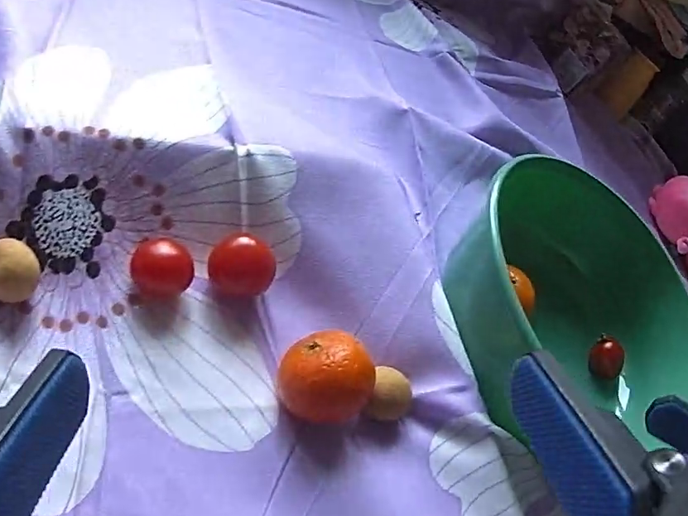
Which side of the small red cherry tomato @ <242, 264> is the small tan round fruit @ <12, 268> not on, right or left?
right
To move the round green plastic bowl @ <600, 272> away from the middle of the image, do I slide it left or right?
right
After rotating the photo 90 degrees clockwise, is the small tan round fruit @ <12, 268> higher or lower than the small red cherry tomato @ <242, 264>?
higher
